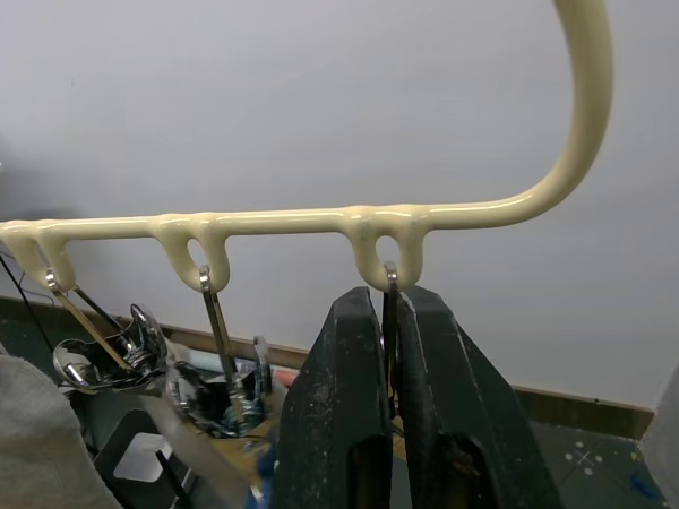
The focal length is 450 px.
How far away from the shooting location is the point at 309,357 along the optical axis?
77 millimetres

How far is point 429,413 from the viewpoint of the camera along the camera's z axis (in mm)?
65

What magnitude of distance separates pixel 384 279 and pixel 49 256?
0.09 metres

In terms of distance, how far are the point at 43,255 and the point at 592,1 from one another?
0.14m

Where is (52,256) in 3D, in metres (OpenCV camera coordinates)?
(-0.079, 0.000, 0.121)

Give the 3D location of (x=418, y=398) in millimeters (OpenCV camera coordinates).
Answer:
(13, 23, 71)

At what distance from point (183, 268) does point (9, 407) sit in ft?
0.44

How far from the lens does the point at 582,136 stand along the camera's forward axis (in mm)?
74

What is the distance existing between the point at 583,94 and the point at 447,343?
47mm

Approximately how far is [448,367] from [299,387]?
0.02 meters

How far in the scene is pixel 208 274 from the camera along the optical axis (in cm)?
11.4

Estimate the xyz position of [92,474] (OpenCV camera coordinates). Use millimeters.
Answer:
(-122, 109, 219)

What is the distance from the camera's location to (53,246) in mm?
120

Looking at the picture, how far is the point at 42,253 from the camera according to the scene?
0.13 meters

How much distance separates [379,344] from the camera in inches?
2.94

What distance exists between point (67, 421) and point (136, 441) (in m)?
0.92

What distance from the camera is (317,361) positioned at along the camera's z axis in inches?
2.89

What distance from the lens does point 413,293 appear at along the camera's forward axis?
89 mm
